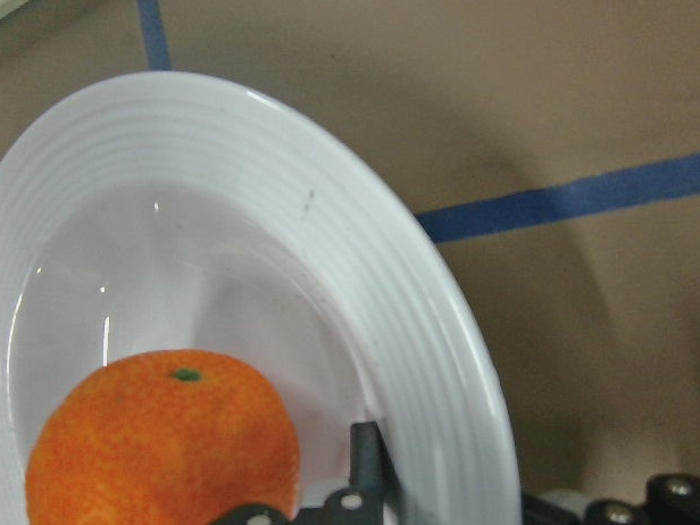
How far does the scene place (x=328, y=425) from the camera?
0.162 m

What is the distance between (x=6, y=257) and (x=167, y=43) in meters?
0.094

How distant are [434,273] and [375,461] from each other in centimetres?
5.1

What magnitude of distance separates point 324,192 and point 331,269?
2.0 centimetres

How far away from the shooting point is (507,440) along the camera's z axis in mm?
117

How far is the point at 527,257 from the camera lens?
147mm

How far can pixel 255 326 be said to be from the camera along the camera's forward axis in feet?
0.568

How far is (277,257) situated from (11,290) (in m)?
0.106

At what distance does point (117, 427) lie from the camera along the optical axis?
12.6cm

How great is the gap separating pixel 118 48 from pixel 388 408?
0.168 m

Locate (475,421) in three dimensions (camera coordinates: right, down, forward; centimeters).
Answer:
(2.8, 3.6, 11.8)

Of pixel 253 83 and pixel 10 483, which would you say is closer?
pixel 253 83

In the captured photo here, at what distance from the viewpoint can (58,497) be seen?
12.1 centimetres

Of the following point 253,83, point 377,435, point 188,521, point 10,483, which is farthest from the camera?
point 10,483

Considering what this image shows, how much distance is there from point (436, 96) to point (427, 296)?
6.4 cm

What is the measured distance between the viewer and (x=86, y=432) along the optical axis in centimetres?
12.7

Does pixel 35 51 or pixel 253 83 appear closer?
pixel 253 83

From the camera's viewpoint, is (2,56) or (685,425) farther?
(2,56)

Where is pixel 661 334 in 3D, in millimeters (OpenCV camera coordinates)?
(80, 19, 135)

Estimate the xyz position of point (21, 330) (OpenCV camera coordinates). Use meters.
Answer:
(-0.119, 0.025, 0.192)

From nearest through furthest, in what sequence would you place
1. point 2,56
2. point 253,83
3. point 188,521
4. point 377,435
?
point 188,521
point 377,435
point 253,83
point 2,56

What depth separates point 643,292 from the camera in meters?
0.136

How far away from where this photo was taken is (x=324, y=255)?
136 millimetres
